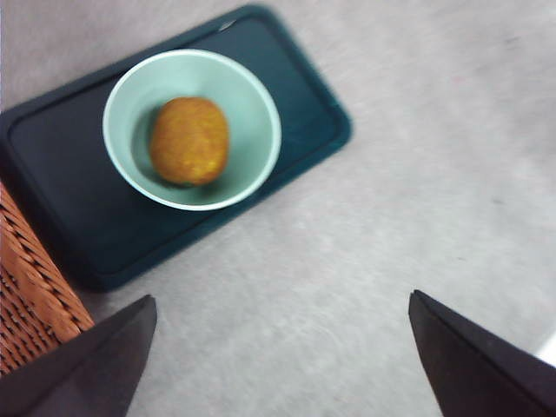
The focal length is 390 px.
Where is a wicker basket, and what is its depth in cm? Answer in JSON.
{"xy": [26, 296], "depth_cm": 27.1}
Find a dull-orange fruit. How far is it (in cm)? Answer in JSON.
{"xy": [189, 142], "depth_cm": 29.0}
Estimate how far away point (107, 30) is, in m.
0.347
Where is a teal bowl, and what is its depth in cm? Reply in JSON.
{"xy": [250, 112], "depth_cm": 31.7}
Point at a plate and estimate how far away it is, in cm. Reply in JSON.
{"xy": [52, 174], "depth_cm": 30.4}
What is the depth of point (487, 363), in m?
0.082
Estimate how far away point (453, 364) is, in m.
0.095
